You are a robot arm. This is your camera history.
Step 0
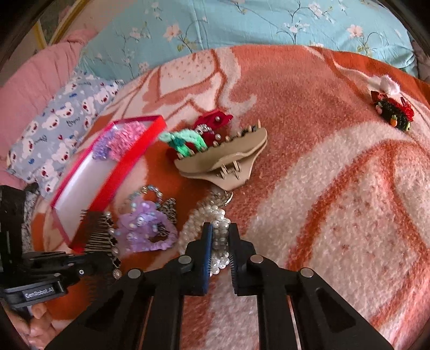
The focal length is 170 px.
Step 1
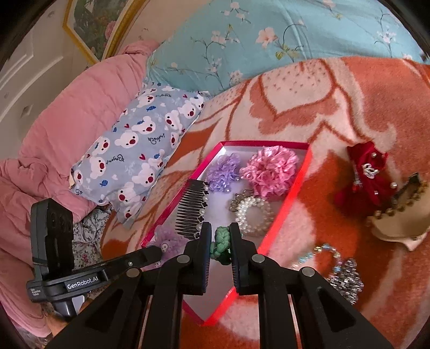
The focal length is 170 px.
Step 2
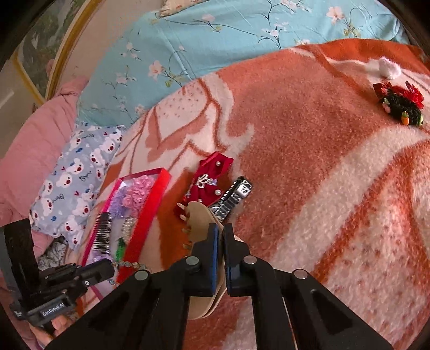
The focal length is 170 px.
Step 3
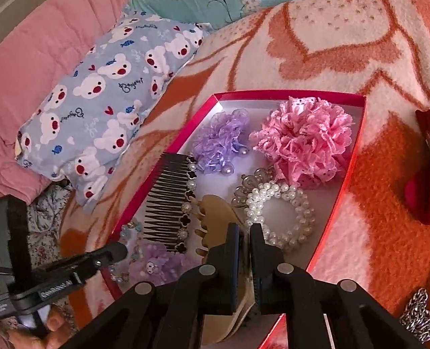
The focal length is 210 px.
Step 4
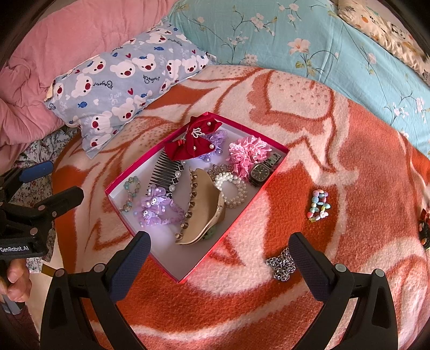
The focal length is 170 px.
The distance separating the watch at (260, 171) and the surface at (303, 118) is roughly 23 cm.
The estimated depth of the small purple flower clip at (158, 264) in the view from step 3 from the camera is 16 cm.
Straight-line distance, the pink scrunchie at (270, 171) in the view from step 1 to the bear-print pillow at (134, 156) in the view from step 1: 39 cm.
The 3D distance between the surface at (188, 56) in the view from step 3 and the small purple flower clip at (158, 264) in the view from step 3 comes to 50 cm.
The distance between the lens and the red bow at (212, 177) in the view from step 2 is 25 cm.
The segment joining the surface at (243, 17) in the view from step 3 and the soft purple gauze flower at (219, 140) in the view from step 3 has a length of 39 cm.
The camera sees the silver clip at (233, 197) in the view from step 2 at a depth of 21 cm.
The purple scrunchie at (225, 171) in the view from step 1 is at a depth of 28 cm.
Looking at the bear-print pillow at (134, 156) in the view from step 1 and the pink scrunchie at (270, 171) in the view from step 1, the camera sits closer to the pink scrunchie.
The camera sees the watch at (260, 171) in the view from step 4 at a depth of 26 cm.
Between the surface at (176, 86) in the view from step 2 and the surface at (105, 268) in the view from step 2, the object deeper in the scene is the surface at (176, 86) in the view from step 2.
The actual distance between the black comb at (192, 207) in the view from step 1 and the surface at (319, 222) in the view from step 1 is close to 20 cm.
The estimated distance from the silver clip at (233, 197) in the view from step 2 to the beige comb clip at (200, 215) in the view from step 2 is 7 cm.
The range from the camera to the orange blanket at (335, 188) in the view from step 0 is 13 cm.
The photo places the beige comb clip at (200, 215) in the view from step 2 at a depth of 15 cm.
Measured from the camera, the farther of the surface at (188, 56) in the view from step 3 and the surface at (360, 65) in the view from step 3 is the surface at (188, 56) in the view from step 3.
